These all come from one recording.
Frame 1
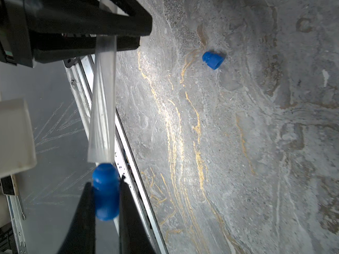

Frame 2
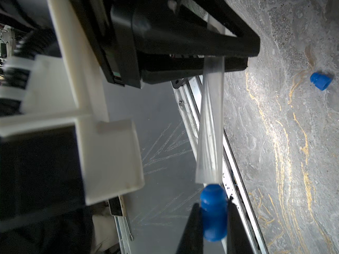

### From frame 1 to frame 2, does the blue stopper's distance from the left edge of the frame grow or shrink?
Grow.

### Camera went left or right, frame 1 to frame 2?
Left.

